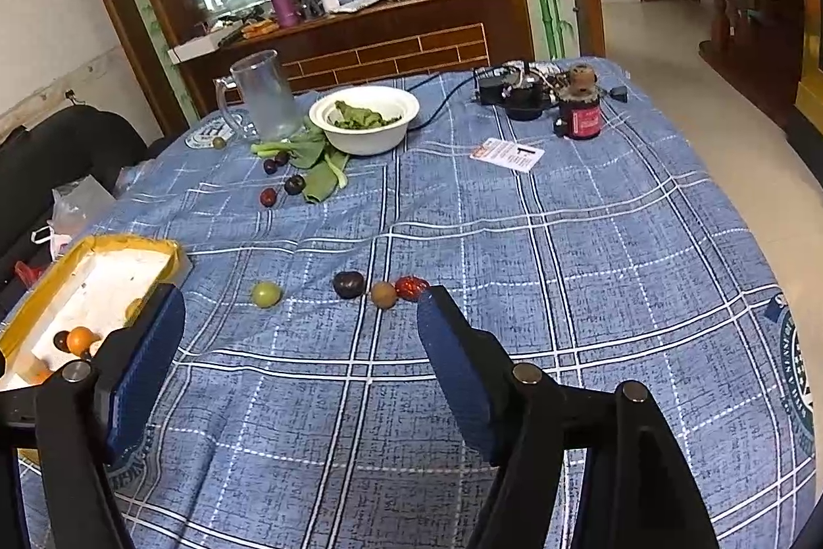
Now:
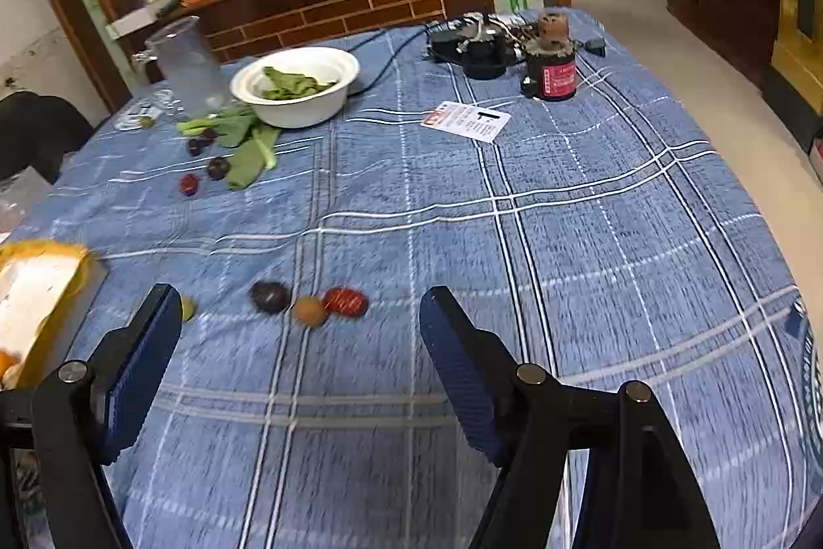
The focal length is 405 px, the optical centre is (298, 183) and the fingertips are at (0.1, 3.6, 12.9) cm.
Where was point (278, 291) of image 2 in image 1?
[357, 280]
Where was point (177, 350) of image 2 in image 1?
[266, 327]
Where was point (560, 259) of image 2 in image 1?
[579, 261]
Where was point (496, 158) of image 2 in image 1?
[531, 184]
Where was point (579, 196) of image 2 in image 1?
[597, 215]
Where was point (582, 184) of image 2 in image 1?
[599, 206]
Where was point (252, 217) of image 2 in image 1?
[330, 224]
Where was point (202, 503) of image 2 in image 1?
[288, 447]
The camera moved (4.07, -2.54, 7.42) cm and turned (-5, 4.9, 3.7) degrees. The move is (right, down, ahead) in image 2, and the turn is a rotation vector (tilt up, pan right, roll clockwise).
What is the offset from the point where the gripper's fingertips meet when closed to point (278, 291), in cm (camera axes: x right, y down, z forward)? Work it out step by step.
Match in image 1: (357, 280)
Lens distortion: small
With the camera's turn undone = (357, 280) rotated by (5, -4.9, -3.7) degrees = (326, 240)
Shift in y = 240 - 291 = -51 px
Pixels from centre = 240 - 183 = 57 px
Depth = (focal length * move down - pixels from centre * move ahead) / shift = (405 * (-2.54) - 57 * 7.42) / (-51) = (-1028.7 - 422.94) / (-51) = -1451.64 / (-51) = 28.5 cm
Right of the camera ~ -1.4 cm
Down from the camera ~ 7.8 cm
Offset = (right, down, depth) - fingertips = (-1.4, 7.8, 28.5) - (0.1, 3.6, 12.9) = (-1.5, 4.2, 15.6) cm
Between the fingers? no
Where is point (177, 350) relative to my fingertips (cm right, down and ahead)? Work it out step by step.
Match in image 1: (266, 327)
Lens distortion: too large to triangulate
Estimated depth ~ 28.0 cm
Right of the camera ~ -9.2 cm
Down from the camera ~ 12.7 cm
Offset = (right, down, depth) - fingertips = (-9.2, 12.7, 28.0) - (0.1, 3.6, 12.9) = (-9.3, 9.1, 15.1) cm
Between the fingers? no
